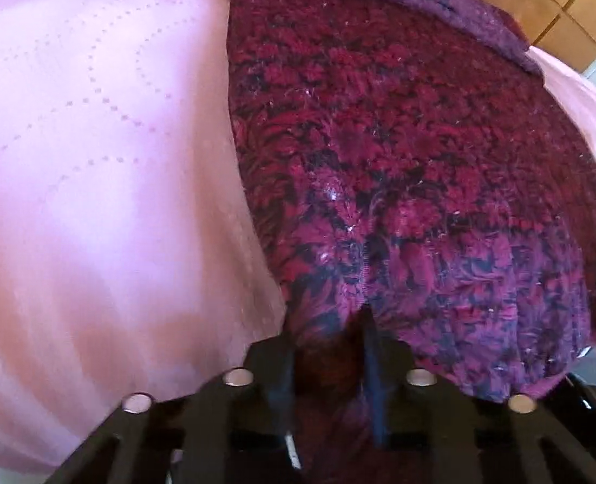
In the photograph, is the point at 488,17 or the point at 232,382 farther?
the point at 488,17

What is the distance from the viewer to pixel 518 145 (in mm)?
209

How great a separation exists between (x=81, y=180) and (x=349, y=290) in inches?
4.95

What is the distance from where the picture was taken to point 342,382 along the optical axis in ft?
0.355

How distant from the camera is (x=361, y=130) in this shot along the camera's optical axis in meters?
0.160

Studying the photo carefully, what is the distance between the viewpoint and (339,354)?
0.359 ft

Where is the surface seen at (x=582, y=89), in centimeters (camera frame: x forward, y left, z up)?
(58.7, -77.2, 42.0)

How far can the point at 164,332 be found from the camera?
11.2 cm

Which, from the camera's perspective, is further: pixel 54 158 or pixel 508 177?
pixel 508 177

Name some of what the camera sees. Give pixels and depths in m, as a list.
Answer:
- maroon sweater (411, 174): 0.156 m
- pink bedsheet (58, 174): 0.123 m

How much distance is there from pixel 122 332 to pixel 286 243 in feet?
0.230

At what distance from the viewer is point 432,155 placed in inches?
6.61

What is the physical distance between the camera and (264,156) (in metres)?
0.135

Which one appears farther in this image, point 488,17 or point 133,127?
point 488,17

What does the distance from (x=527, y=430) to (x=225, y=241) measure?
12.2cm

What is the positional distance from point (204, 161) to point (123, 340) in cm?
8.8

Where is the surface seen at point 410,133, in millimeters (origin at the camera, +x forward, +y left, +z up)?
(171, -62, 60)

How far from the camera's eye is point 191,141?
0.153m
